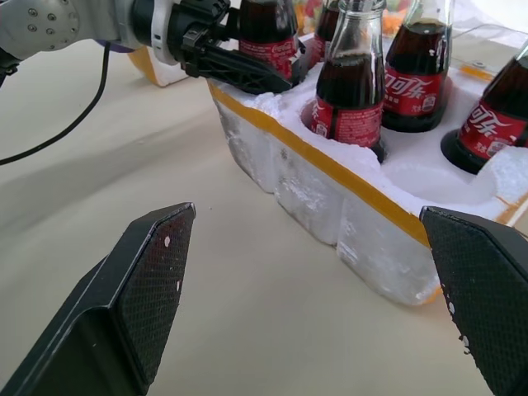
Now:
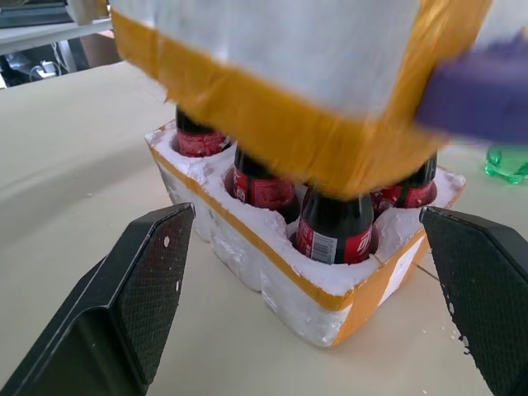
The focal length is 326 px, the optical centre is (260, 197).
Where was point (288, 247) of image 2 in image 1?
[389, 184]
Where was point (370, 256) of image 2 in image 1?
[493, 198]
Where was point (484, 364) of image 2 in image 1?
on the gripper
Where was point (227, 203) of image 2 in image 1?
[308, 137]
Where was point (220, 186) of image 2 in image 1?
[298, 121]
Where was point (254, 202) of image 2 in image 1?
[338, 139]
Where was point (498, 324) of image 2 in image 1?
on the gripper
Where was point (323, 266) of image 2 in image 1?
hidden
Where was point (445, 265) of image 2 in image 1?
on the gripper
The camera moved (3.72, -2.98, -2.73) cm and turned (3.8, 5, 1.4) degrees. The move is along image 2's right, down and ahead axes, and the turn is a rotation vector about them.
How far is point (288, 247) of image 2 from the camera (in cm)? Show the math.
Same point in image 1: (389, 184)
Lens distortion: small
Corrected for the turn = (389, 184) rotated by (-3.8, -5, -1.4) degrees = (357, 203)
Disparity in x = 357 − 288 = 69 px
Pixels from centre = 357 − 260 = 97 px
Depth = (focal length × move right − pixels from centre × move ahead) ÷ disparity = (326 × 3.72 − 97 × (-2.73)) ÷ 69 = (1212.72 − (-264.81)) ÷ 69 = 1477.53 ÷ 69 = 21.4 cm
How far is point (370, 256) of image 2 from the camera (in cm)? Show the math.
Same point in image 1: (493, 198)
Lens distortion: small
Corrected for the turn = (493, 198) rotated by (-3.8, -5, -1.4) degrees = (453, 214)
Disparity in x = 453 − 370 = 83 px
Pixels from centre = 453 − 260 = 193 px
Depth = (focal length × move right − pixels from centre × move ahead) ÷ disparity = (326 × 3.72 − 193 × (-2.73)) ÷ 83 = (1212.72 − (-526.89)) ÷ 83 = 1739.61 ÷ 83 = 21.0 cm
